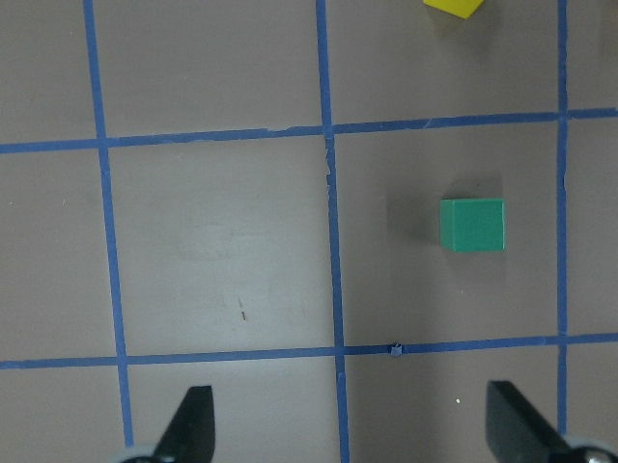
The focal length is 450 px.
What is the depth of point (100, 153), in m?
0.474
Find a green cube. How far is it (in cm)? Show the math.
Location: (473, 227)
Endpoints: (440, 225), (504, 225)
Size in the image = 504 - 440 = 64 px
Real size ≈ 6.0 cm
Distance from the camera = focal length * real size / size in the image = 450 * 6.0 / 64 = 42.2 cm
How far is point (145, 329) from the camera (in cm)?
49.1
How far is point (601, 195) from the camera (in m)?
0.467
